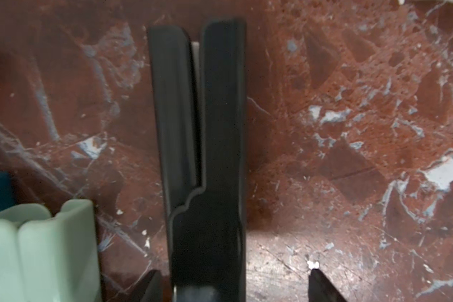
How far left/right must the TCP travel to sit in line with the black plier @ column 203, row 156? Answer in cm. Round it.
1 to the left

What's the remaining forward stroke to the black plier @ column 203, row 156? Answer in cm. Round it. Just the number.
2

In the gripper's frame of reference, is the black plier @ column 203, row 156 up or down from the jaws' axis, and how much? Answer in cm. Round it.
4 up

